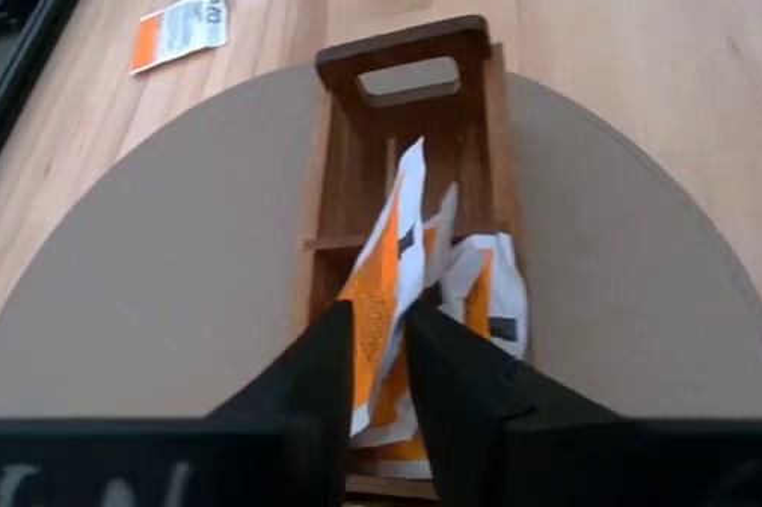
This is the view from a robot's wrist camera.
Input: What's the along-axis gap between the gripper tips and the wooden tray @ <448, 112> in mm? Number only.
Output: 126
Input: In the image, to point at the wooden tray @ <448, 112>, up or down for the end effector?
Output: up
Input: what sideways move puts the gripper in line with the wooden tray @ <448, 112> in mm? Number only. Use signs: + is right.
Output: 39
